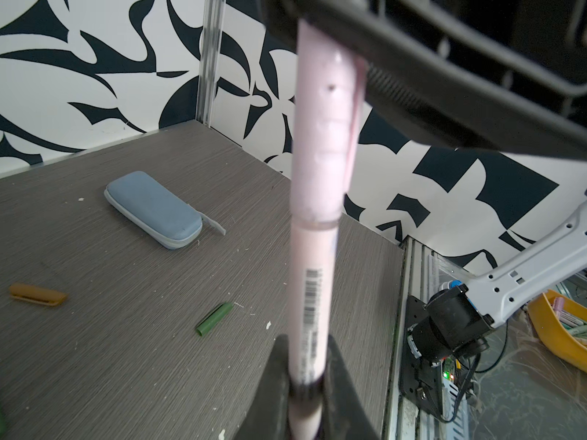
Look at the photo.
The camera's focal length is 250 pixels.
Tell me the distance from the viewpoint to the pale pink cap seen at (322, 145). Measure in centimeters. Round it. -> 5 centimeters.
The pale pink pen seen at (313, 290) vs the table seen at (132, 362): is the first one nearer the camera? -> Yes.
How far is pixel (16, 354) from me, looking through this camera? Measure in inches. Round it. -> 11 inches.
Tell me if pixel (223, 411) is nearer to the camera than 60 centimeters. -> Yes.
